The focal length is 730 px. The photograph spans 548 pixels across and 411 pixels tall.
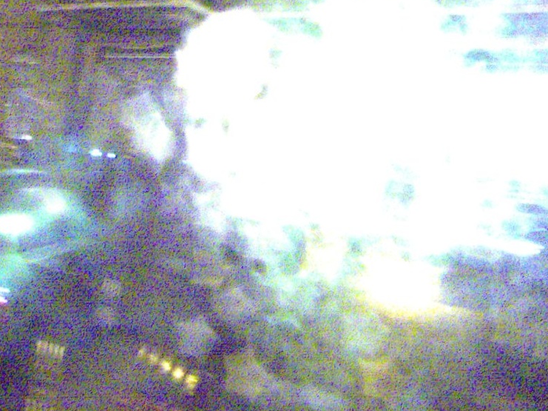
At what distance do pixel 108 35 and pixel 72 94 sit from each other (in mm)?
1546

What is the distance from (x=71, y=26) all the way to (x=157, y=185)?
6.46 m

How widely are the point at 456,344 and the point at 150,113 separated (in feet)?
38.3

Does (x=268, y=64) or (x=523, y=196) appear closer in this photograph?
(x=523, y=196)

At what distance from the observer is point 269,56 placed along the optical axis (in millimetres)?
13206

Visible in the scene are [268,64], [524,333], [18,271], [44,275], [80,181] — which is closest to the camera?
[524,333]

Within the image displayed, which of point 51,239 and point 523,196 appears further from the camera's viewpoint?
point 523,196

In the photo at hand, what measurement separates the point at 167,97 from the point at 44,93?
2.98 meters

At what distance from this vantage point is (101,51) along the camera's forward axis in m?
14.9

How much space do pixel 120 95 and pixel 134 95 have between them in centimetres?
54

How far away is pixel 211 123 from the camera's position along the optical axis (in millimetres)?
13588

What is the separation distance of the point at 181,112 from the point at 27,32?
4.83 m

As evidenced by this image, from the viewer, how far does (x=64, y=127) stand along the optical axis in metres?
15.5

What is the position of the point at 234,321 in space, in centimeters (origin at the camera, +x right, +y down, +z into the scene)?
(-25, 67, 439)

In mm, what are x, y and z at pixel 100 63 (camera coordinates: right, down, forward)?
(-3593, -2819, 14926)

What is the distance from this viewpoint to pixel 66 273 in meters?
4.40

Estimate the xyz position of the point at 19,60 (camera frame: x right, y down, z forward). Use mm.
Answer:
(-5856, -3207, 16551)

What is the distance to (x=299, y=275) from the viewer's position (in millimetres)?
1896

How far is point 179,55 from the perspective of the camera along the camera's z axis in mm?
13805

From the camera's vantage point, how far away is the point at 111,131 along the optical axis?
15.3m

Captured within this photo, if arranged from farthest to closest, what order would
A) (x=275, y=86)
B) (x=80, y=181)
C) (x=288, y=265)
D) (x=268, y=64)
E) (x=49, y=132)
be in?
(x=49, y=132) > (x=275, y=86) > (x=268, y=64) > (x=80, y=181) > (x=288, y=265)

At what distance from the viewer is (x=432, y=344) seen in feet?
11.4

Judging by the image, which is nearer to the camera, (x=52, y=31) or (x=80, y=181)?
(x=80, y=181)
